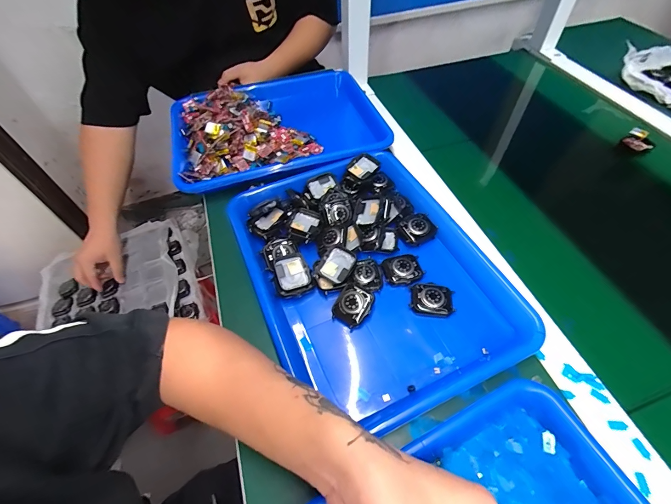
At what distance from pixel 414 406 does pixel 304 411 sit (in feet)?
0.345

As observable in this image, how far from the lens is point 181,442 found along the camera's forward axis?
880 millimetres

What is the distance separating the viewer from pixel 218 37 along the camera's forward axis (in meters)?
0.684

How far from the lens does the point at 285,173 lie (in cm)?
47.0

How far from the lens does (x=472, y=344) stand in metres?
0.337

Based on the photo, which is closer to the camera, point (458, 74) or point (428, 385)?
point (428, 385)

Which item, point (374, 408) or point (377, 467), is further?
point (374, 408)

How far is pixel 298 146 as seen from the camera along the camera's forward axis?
0.507 metres

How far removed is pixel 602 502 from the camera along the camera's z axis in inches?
10.02

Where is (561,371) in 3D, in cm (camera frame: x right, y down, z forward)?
(22.1, 11.6, 32.1)

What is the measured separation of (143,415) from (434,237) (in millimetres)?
372

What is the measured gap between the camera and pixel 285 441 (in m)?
0.233

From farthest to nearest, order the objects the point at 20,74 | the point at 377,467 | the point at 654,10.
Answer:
the point at 654,10
the point at 20,74
the point at 377,467

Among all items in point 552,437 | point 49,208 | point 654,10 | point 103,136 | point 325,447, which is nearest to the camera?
point 325,447

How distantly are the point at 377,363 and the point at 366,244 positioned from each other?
0.459ft

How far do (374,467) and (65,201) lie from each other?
1.263 meters

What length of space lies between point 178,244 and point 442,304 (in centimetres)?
69.2

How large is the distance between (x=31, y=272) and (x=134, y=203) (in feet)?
1.402

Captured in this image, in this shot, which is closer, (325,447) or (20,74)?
(325,447)

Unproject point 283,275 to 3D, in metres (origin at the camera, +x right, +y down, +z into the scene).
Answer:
(-0.060, 0.027, 0.379)

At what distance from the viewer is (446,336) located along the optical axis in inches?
13.58

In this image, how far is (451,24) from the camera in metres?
1.128

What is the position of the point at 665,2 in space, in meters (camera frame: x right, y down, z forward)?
(1.264, -0.957, 1.260)
